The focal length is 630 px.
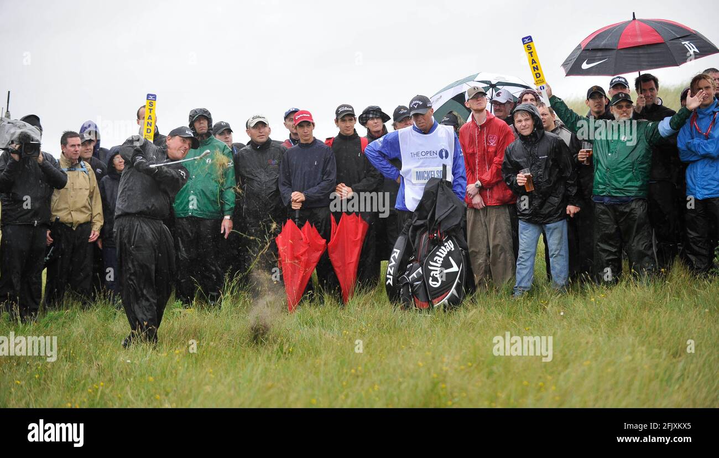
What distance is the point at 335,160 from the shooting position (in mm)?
8375

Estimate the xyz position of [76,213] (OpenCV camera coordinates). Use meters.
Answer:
(-3.88, -0.21, 8.58)

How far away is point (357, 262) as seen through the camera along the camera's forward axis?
26.3ft

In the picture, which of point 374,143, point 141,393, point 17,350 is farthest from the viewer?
point 374,143

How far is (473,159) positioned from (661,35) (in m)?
2.49

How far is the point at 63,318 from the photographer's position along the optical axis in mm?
7836

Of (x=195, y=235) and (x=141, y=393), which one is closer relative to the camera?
(x=141, y=393)

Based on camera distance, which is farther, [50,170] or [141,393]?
[50,170]

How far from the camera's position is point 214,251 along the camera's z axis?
835cm

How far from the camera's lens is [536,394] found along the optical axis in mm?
4316

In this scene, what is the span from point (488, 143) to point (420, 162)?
1005 mm

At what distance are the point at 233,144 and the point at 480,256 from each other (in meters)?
4.29

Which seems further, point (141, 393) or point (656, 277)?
point (656, 277)

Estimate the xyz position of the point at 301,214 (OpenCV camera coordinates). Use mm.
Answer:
(-747, -193, 8086)

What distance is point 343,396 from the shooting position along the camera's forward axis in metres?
4.48

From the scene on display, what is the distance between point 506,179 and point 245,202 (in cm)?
341

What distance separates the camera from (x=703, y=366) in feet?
15.9

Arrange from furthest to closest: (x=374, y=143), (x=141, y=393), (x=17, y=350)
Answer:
(x=374, y=143), (x=17, y=350), (x=141, y=393)

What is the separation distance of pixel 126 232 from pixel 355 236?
291 cm

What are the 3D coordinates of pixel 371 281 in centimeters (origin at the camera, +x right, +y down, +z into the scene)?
(16, 68, 821)

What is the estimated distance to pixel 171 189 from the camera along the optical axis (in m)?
6.43

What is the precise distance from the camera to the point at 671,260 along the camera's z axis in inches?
291

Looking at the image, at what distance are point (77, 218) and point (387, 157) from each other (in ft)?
14.3
